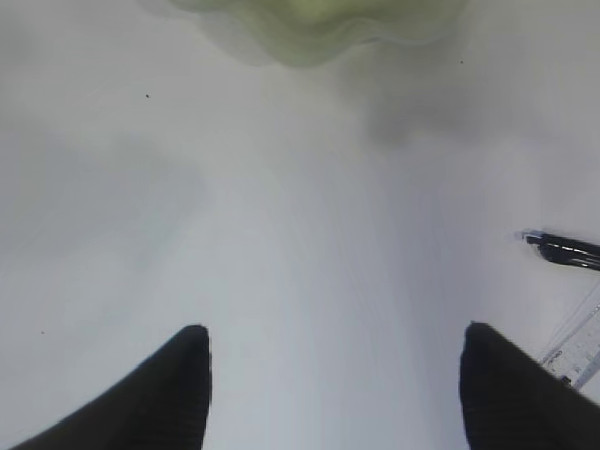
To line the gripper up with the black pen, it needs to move 13.8cm right.
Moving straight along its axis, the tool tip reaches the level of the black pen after 17.9cm.
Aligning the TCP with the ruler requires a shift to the right.
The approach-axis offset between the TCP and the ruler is 16.4cm.
